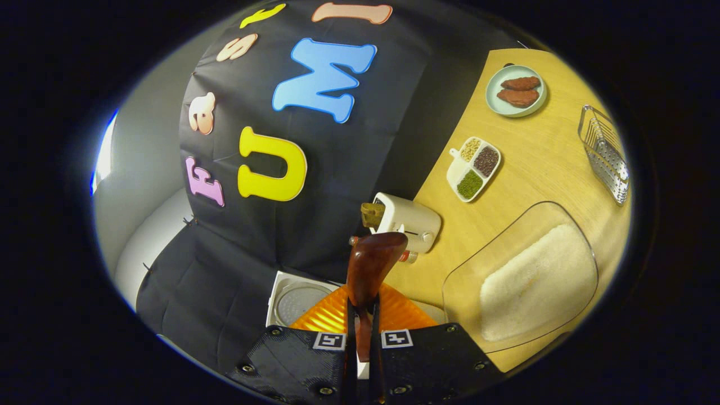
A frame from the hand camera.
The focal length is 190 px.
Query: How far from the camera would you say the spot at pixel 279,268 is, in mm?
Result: Estimated at 968 mm.
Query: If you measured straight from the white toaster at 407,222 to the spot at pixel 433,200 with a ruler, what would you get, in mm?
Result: It's about 183 mm.
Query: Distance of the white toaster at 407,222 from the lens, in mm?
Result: About 430 mm from the camera.
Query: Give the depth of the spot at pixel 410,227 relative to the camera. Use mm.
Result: About 434 mm from the camera.
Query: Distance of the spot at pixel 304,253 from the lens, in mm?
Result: About 897 mm from the camera.
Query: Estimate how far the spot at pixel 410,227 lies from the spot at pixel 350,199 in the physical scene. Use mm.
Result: approx 321 mm
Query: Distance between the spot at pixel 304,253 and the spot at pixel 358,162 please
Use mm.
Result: I get 613 mm.
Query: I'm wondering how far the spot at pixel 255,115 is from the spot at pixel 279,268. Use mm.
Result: Roughly 941 mm in a straight line.
